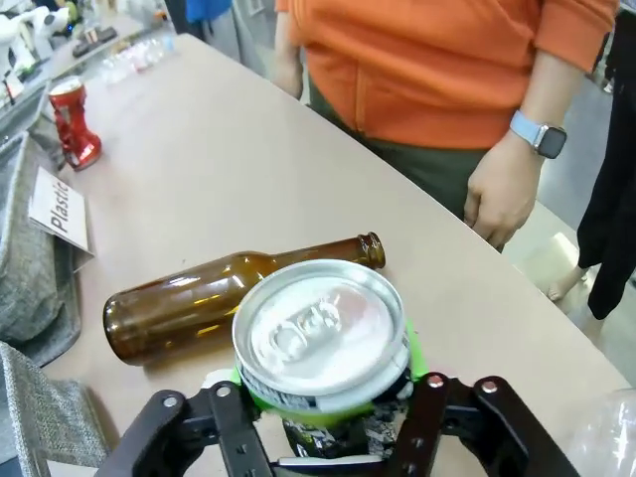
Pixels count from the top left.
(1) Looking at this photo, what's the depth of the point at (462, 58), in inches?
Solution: Around 11.3 in.
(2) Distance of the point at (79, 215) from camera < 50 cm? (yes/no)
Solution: yes
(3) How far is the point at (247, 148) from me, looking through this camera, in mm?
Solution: 387 mm, roughly.
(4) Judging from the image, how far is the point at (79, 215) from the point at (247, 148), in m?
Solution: The distance is about 0.208 m.
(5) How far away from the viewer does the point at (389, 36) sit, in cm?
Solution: About 29.7 cm from the camera.
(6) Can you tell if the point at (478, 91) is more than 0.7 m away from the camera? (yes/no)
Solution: no
